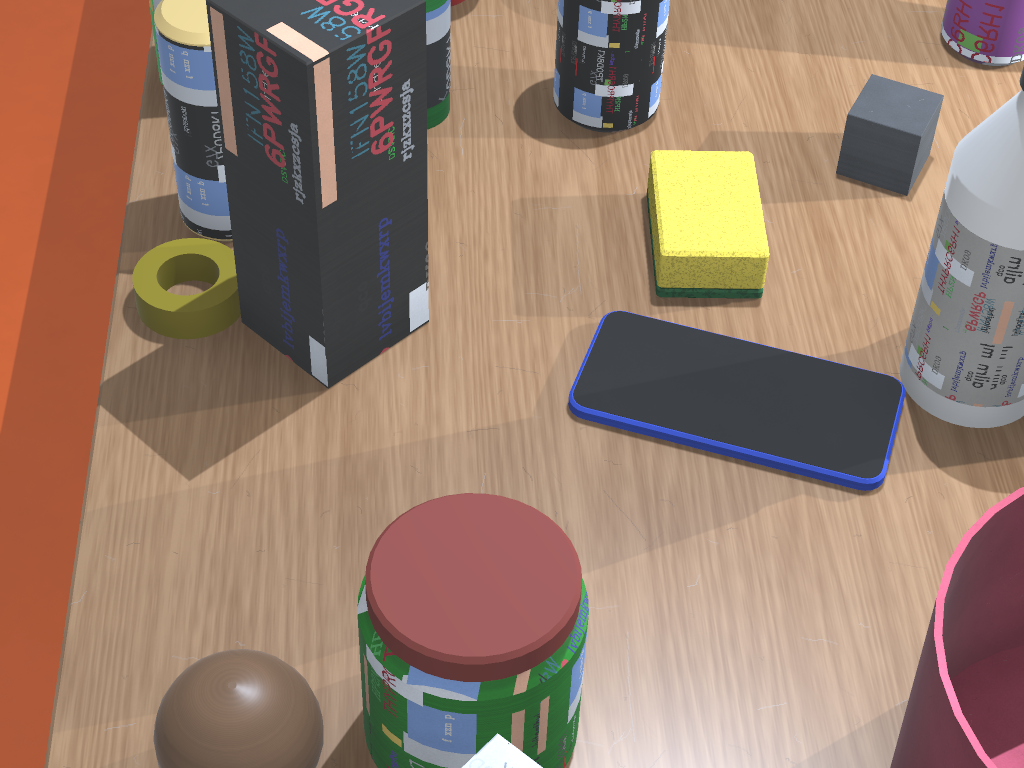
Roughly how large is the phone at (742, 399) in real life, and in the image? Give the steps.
True span ≈ 15.7 cm
Edges: (584, 360), (894, 437)
Apparent span = sqrt((894 - 584)^2 + (437 - 360)^2) = 319 px
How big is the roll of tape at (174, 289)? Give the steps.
True span ≈ 5.1 cm
Edges: (135, 294), (236, 283)
Apparent span = sqrt((236 - 135)^2 + (294 - 283)^2) = 102 px
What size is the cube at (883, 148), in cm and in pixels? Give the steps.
True span ≈ 5.9 cm
Edges: (873, 184), (903, 83)
Apparent span = sqrt((903 - 873)^2 + (184 - 83)^2) = 105 px
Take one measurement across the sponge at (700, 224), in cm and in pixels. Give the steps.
True span ≈ 6.1 cm
Edges: (649, 224), (764, 224)
Apparent span = 764 - 649 = 115 px
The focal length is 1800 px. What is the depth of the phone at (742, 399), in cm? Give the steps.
Depth = focal length * true span / apparent span = 1800 * 15.7 / 319 = 88.6 cm
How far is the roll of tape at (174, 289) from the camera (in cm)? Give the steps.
Depth = focal length * true span / apparent span = 1800 * 5.1 / 102 = 90.0 cm
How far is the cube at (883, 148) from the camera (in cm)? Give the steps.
Depth = focal length * true span / apparent span = 1800 * 5.9 / 105 = 101.1 cm
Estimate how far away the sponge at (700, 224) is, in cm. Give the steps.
Depth = focal length * true span / apparent span = 1800 * 6.1 / 115 = 95.5 cm
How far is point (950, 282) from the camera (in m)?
0.841
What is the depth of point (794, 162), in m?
1.032
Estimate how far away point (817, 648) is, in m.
0.794
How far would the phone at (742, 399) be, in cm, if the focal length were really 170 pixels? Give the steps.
Depth = focal length * true span / apparent span = 170 * 15.7 / 319 = 8.4 cm
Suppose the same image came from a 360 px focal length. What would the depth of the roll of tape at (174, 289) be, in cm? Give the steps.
Depth = focal length * true span / apparent span = 360 * 5.1 / 102 = 18.0 cm
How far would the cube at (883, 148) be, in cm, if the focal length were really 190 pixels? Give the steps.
Depth = focal length * true span / apparent span = 190 * 5.9 / 105 = 10.7 cm
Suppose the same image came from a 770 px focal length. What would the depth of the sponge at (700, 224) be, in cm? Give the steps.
Depth = focal length * true span / apparent span = 770 * 6.1 / 115 = 40.8 cm
